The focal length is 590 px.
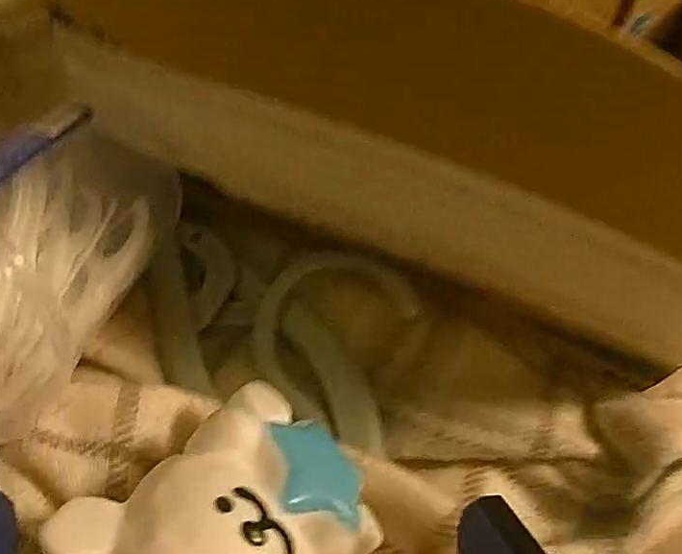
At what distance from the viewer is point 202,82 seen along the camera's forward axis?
5.29 inches

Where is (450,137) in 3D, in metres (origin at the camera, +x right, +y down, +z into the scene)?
(0.024, -0.030, 0.125)

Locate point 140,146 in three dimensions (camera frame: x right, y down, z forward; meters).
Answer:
(-0.055, -0.037, 0.156)

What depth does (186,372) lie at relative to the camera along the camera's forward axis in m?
0.166

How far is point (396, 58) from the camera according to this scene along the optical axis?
0.114 meters

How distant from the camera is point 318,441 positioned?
127 millimetres

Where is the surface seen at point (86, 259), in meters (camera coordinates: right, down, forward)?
(-0.062, -0.005, 0.136)

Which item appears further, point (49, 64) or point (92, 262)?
point (49, 64)

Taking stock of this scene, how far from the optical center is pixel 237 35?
0.398ft

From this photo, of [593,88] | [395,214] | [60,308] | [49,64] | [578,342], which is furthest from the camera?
[49,64]

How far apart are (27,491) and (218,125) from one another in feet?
0.338

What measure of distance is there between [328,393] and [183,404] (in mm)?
41

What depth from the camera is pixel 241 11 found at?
0.381 feet

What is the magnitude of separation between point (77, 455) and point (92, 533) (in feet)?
0.116

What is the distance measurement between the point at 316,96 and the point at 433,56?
3.0 cm

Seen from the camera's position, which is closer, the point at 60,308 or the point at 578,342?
the point at 60,308

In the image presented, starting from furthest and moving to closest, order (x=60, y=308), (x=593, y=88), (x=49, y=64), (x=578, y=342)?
(x=49, y=64)
(x=578, y=342)
(x=60, y=308)
(x=593, y=88)

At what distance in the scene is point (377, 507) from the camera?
0.446 feet

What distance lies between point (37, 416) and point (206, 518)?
5.5cm

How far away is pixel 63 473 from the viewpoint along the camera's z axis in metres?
0.125

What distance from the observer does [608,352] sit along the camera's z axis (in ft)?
0.564

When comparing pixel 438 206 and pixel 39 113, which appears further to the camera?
pixel 39 113
